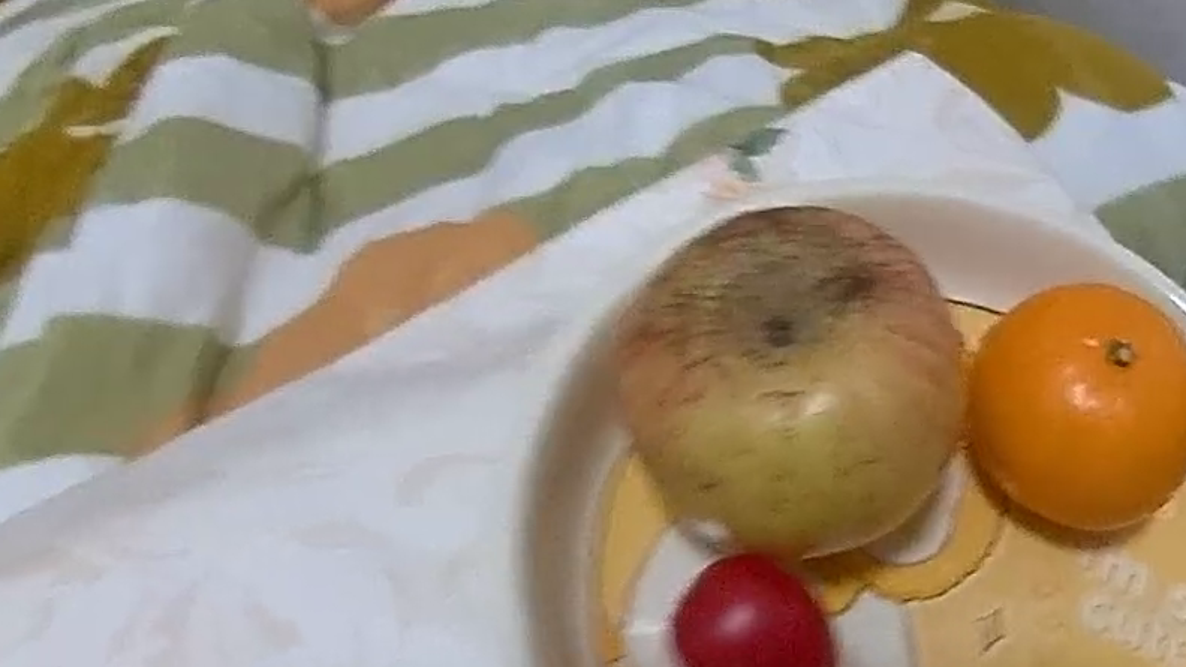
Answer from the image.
Q1. Looking from the bottom of the picture upward, is the mandarin at pixel (1087, 405) seen later than the small red fruit at pixel (753, 633)?
A1. Yes.

Q2. To make the small red fruit at pixel (753, 633)'s bounding box enclose the mandarin at pixel (1087, 405) as well, do you extend it on the left or right side?
A2. Right.

Q3. If you flipped this picture across its vertical axis, on which side of the mandarin at pixel (1087, 405) would the small red fruit at pixel (753, 633) be: right or left?
A3. Right.

Q4. If this image were a map with north pointing down, which of the mandarin at pixel (1087, 405) or the small red fruit at pixel (753, 633) would lie further north?
A4. The small red fruit.

